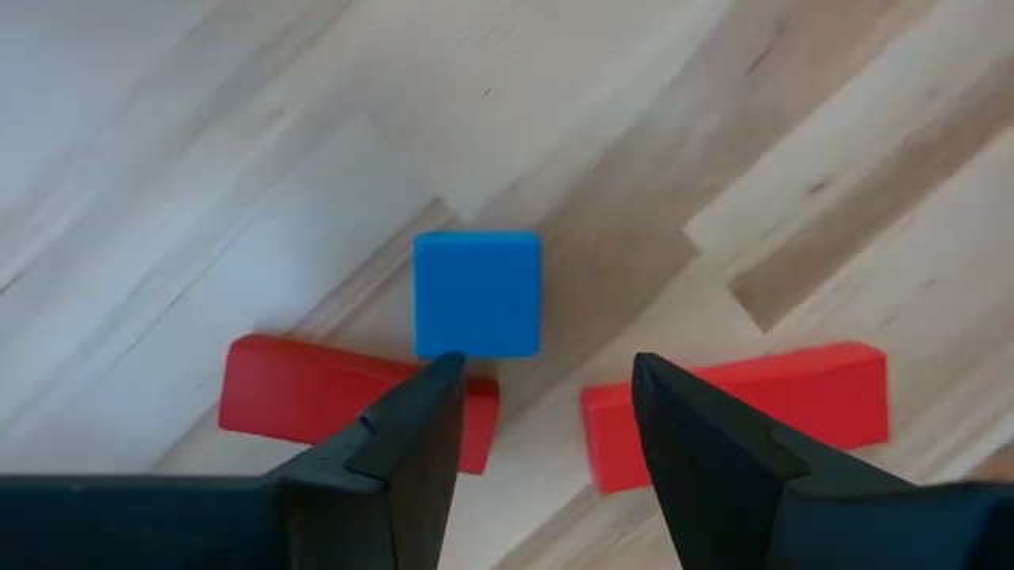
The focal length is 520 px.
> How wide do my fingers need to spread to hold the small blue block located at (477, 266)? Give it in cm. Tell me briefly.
Around 3.1 centimeters across.
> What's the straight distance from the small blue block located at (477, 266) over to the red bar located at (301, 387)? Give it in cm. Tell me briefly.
About 5.8 centimeters, straight-line.
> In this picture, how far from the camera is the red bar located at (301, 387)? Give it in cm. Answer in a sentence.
It's 13.7 centimeters away.
